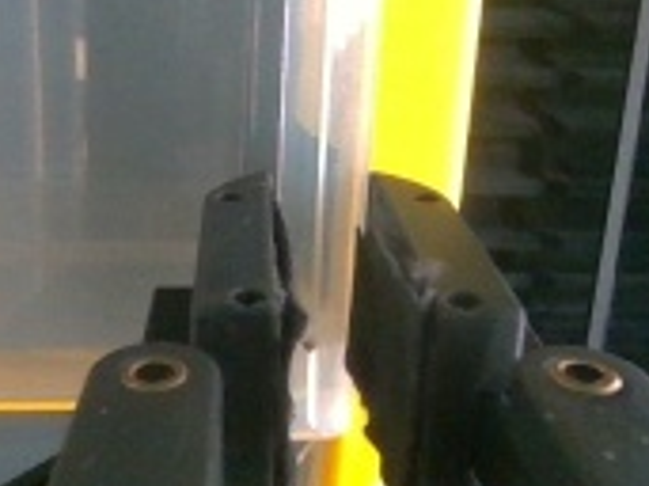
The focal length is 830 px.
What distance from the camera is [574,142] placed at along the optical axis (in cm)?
225.7

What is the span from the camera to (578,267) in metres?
2.37

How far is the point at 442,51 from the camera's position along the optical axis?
0.304ft

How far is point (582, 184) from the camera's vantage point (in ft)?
7.54

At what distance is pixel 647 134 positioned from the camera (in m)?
2.30

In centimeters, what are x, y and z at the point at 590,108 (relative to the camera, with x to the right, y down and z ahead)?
(69.3, -35.8, 223.8)

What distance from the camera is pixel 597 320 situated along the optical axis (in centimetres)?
244.0

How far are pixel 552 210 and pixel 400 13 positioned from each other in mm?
2287

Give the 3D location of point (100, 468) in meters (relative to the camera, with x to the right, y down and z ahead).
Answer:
(-0.016, 0.017, 0.060)

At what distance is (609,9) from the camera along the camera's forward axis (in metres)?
2.17

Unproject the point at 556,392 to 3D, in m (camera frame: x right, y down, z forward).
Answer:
(0.019, 0.012, 0.071)

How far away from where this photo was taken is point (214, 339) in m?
0.08

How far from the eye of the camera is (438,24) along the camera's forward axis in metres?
0.09

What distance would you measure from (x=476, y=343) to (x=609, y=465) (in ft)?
0.06

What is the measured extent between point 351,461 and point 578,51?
224.2 centimetres
